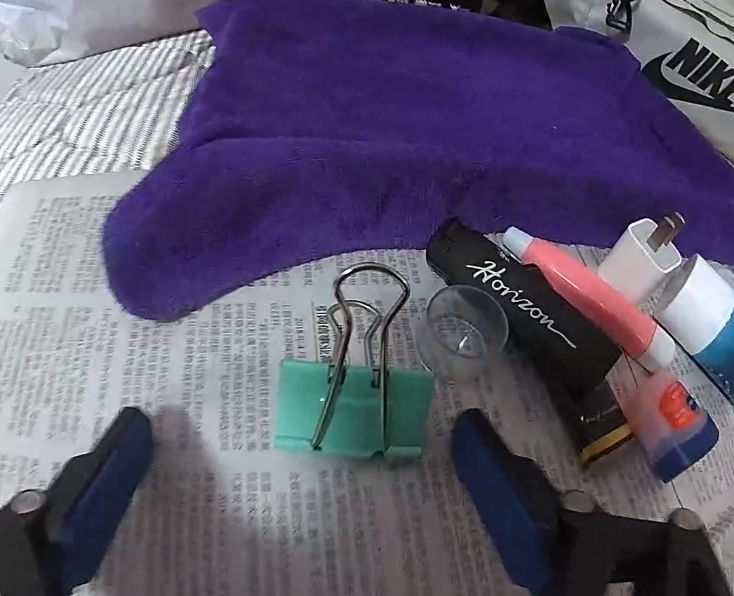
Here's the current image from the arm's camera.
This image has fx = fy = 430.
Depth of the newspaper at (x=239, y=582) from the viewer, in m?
0.089
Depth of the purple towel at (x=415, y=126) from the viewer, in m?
0.213
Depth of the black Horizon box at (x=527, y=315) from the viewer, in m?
0.133
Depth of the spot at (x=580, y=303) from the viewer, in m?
0.155
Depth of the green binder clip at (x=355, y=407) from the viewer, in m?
0.111
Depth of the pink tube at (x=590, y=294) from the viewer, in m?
0.153
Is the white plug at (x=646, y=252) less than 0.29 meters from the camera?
Yes.
